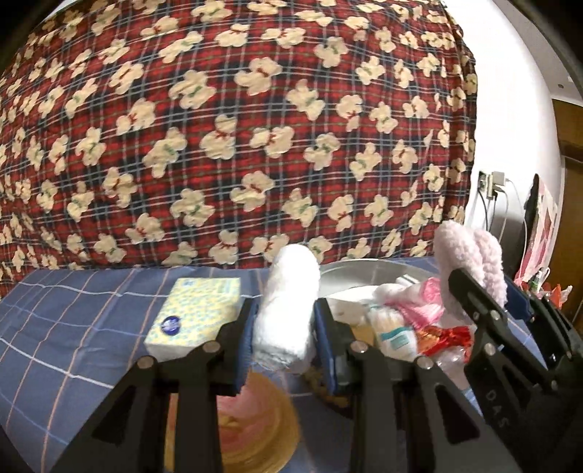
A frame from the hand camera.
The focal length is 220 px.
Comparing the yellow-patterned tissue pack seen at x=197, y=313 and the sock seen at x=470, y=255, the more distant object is the yellow-patterned tissue pack.
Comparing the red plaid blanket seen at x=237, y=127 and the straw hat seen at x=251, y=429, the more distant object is the red plaid blanket.
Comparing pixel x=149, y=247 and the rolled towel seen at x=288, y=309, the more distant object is pixel x=149, y=247.
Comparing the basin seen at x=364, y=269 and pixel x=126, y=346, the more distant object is the basin seen at x=364, y=269.
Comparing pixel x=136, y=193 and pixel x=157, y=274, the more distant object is pixel x=157, y=274.
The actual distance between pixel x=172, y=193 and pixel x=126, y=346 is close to 26 centimetres.
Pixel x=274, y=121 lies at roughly 34 centimetres from the camera.
